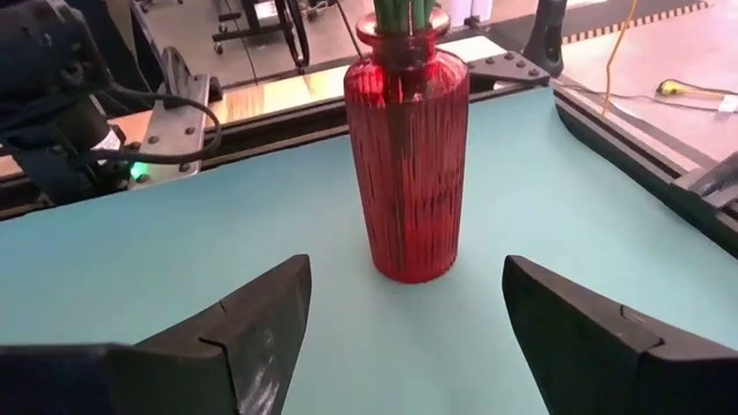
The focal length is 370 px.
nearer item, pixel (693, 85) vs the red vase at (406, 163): The red vase at (406, 163).
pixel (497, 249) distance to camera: 0.22 m.
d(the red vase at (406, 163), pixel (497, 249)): 0.09 m.
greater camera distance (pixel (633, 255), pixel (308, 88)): Pixel (308, 88).
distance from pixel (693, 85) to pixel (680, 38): 0.66 m.
